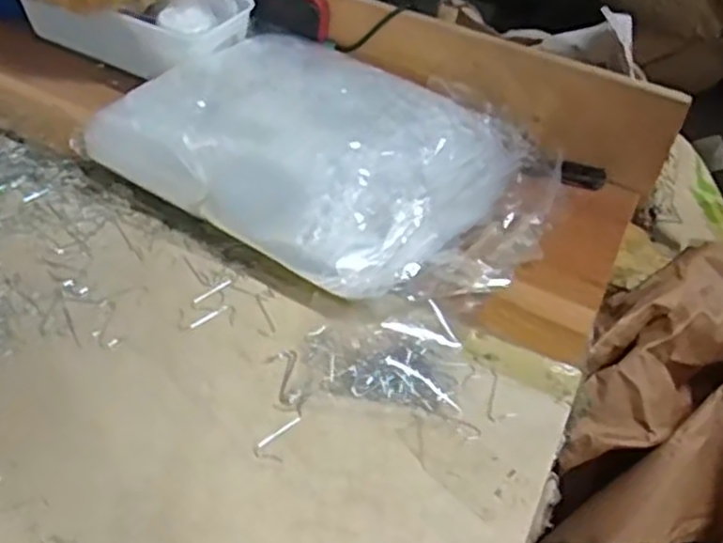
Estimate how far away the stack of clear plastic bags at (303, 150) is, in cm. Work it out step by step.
Endpoints: (138, 86), (458, 265)
Real size ≈ 27.2 cm
Size in the image = √((458 - 138)² + (265 - 86)²) = 367 px
Focal length ≈ 750 px
Distance = focal length × real size / size in the image = 750 × 27.2 / 367 = 55.6 cm
